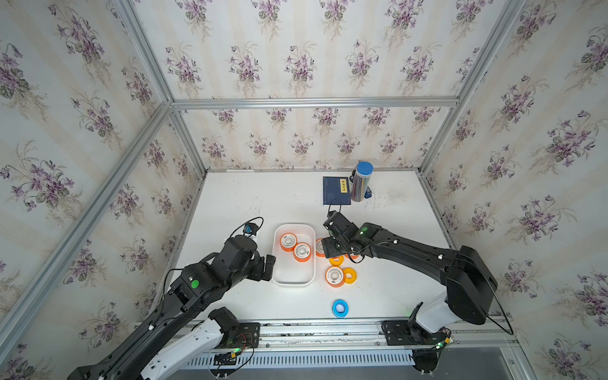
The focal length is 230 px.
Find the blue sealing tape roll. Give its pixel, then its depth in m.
(340, 308), 0.803 m
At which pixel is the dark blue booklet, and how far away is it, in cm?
(336, 189), 114.0 cm
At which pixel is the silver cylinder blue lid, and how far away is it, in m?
(359, 179), 0.987 m
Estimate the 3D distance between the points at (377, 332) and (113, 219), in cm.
91.2
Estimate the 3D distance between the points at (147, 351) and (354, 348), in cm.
58.5
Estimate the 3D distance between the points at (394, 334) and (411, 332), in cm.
10.1
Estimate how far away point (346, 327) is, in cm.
76.8
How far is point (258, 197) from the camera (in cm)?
111.9
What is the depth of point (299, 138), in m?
1.137
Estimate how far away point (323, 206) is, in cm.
108.1
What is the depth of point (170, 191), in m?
0.993
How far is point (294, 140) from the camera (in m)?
1.151
